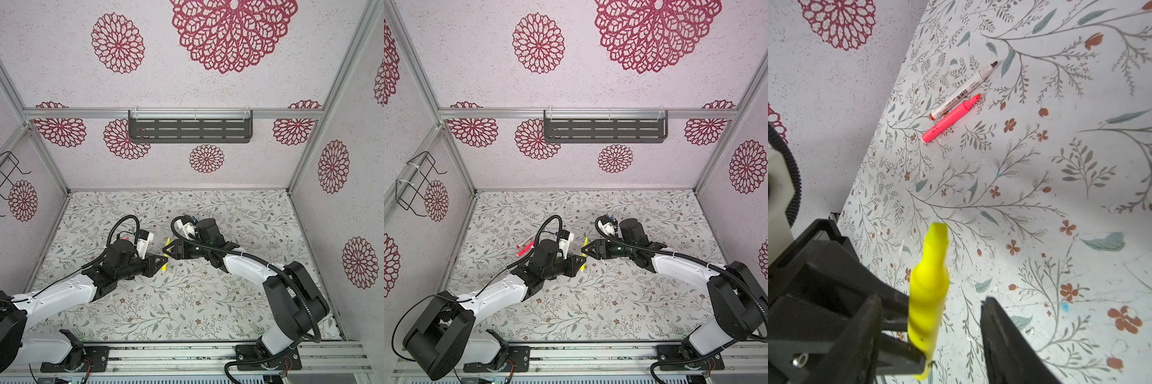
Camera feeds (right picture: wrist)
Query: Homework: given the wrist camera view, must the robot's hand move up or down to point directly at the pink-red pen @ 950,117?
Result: up
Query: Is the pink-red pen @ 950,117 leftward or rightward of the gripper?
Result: right
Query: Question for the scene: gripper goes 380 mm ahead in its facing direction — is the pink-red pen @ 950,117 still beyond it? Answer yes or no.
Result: No.
